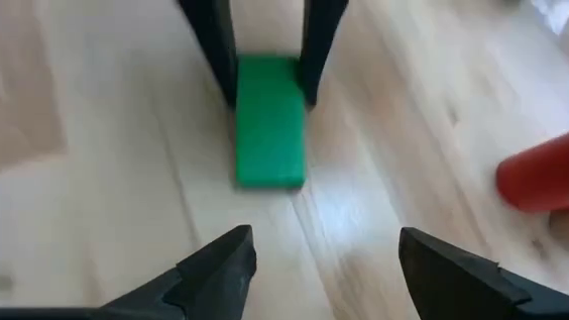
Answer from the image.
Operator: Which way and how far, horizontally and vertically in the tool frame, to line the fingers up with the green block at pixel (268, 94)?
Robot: Left: 0.9 in / up: 1.6 in
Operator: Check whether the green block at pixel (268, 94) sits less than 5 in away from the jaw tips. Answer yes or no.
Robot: Yes
